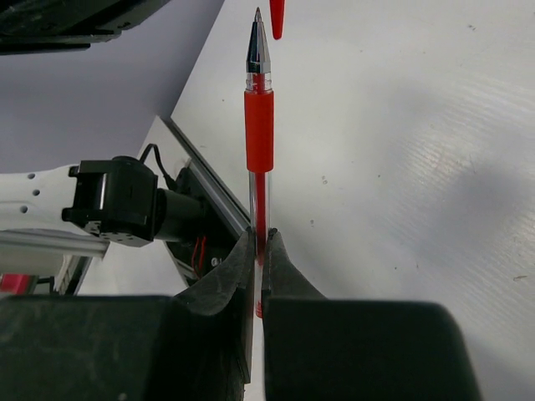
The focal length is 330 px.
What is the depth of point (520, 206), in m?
0.192
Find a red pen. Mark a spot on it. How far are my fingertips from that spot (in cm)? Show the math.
Where the fingertips would meet: pixel (261, 240), depth ~ 14.9 cm
Red pen: pixel (259, 92), depth ~ 11.6 cm
Ahead = object depth - fingertip depth = 11.6 - 14.9 = -3.3 cm
Right of the fingertips ~ 0.0 cm
Down from the fingertips ~ -5.6 cm
Total distance = sqrt(ahead**2 + right**2 + down**2) = sqrt((-3.3)**2 + 0.0**2 + (-5.6)**2) = 6.5 cm
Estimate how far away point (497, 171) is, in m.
0.204
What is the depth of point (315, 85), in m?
0.340
